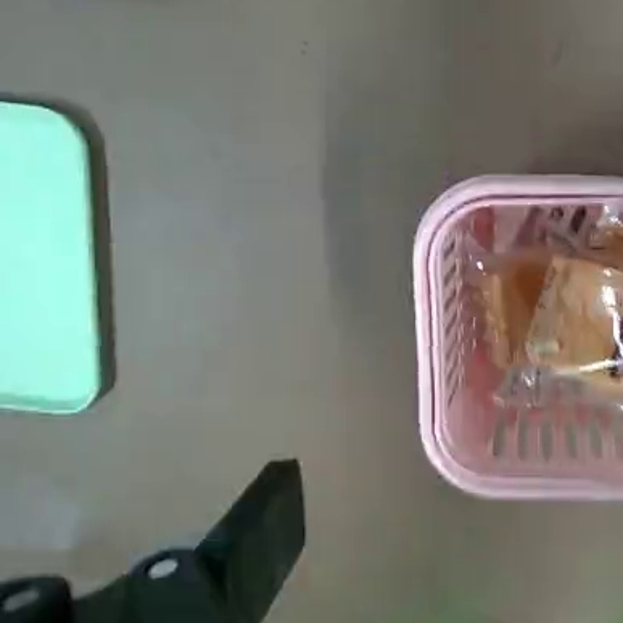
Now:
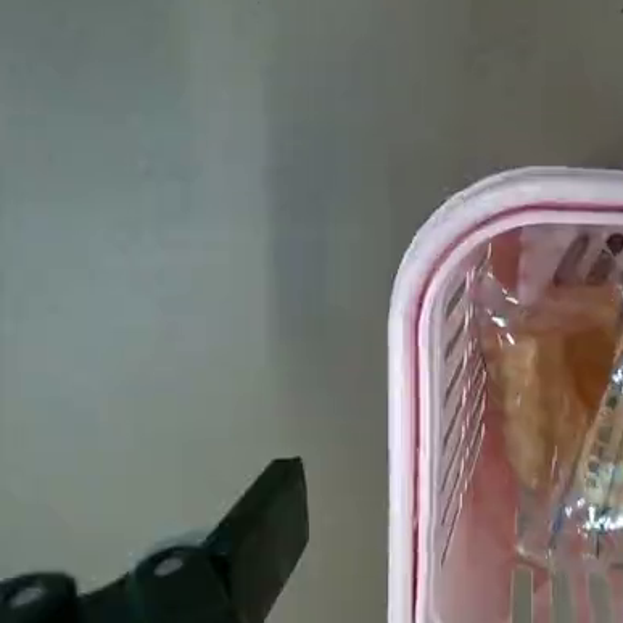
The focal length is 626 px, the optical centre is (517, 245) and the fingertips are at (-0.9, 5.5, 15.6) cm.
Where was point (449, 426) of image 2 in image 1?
[449, 324]
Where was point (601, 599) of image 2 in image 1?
[547, 430]
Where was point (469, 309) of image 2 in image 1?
[458, 257]
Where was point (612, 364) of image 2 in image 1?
[542, 286]
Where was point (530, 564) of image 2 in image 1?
[504, 409]
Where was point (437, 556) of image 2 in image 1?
[446, 396]
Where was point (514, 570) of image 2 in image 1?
[495, 416]
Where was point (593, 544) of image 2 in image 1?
[536, 390]
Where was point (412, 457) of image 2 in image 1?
[428, 337]
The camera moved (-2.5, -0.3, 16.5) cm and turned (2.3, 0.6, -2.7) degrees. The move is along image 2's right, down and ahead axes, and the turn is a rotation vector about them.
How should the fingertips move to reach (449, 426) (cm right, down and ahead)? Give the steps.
Same point in image 1: (449, 324)
Lens distortion: small
Corrected for the turn = (449, 324) rotated by (-2.3, -0.6, 2.7) degrees = (438, 346)
Shift in y = 346 - 426 = -80 px
Pixels from centre = 346 - 245 = 101 px
Depth = (focal length * move down - pixels from centre * move ahead) / shift = (626 * (-0.3) - 101 * 16.5) / (-80) = (-187.8 - 1666.5) / (-80) = -1854.3 / (-80) = 23.2 cm
Right of the camera = (x - centre x) * depth / focal length = (449 - 517) * 23.2 / 626 = -2.5 cm
Down from the camera = (y - centre y) * depth / focal length = (426 - 245) * 23.2 / 626 = 6.7 cm
From the fingertips = (right, down, depth) - fingertips = (-2.5, 6.7, 23.2) - (-0.9, 5.5, 15.6) = (-1.6, 1.2, 7.6) cm
If I closed now, would that point be between the fingertips? no
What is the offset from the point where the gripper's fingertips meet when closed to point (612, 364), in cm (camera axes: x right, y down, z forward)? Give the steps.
Same point in image 1: (542, 286)
Lens distortion: small
Corrected for the turn = (542, 286) rotated by (-2.3, -0.6, 2.7) degrees = (533, 312)
Shift in x = 533 - 612 = -79 px
Pixels from centre = 533 - 517 = 16 px
Depth = (focal length * move right - pixels from centre * move ahead) / shift = (626 * (-2.5) - 16 * 16.5) / (-79) = (-1565 - 264) / (-79) = -1829 / (-79) = 23.2 cm
Right of the camera = (x - centre x) * depth / focal length = (612 - 517) * 23.2 / 626 = 3.5 cm
Down from the camera = (y - centre y) * depth / focal length = (364 - 245) * 23.2 / 626 = 4.4 cm
From the fingertips = (right, down, depth) - fingertips = (3.5, 4.4, 23.2) - (-0.9, 5.5, 15.6) = (4.4, -1.1, 7.6) cm
If I closed now, would that point be between the fingertips? no
